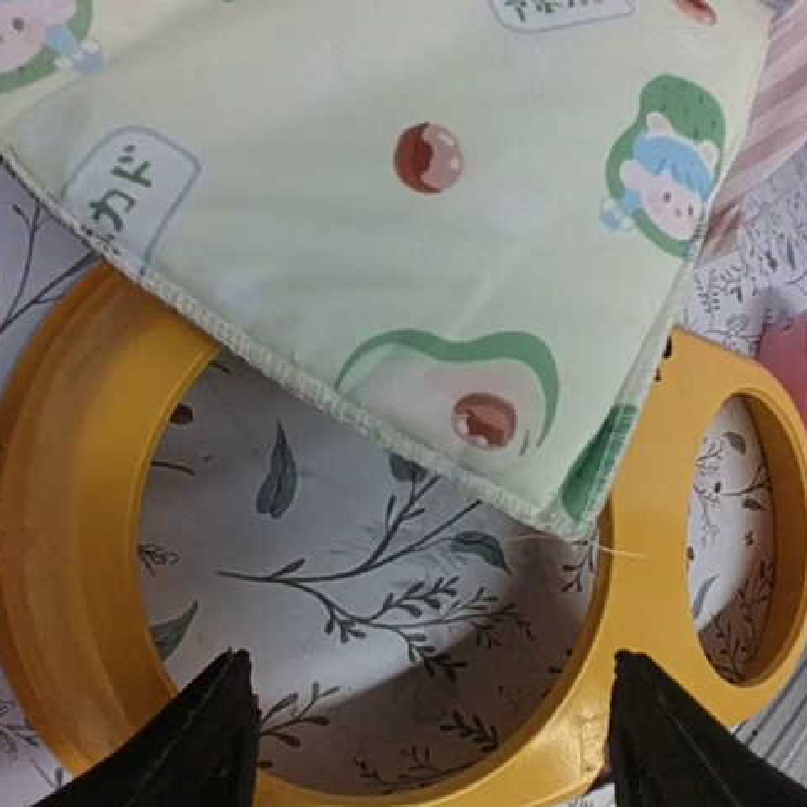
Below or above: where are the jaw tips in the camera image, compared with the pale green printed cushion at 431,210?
In the camera image, the jaw tips are below the pale green printed cushion at 431,210.
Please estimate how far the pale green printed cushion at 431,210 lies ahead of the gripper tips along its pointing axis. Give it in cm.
Around 6 cm to go.
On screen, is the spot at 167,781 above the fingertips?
No.
